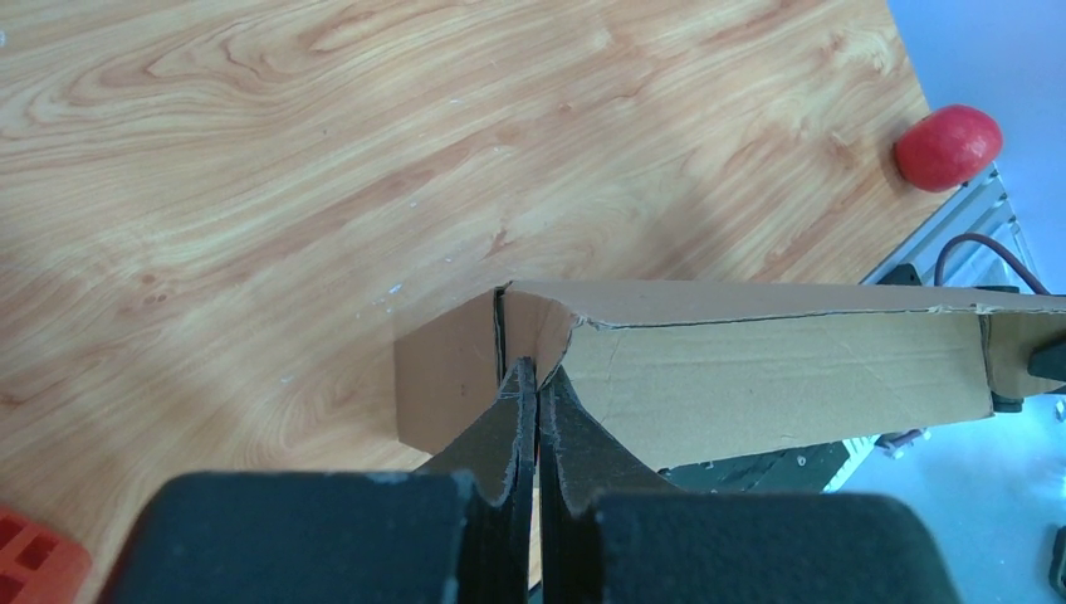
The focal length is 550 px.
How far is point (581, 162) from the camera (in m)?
0.390
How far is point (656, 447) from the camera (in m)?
0.183
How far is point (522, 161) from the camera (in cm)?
37.0
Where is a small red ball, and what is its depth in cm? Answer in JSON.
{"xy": [949, 147], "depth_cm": 49.1}
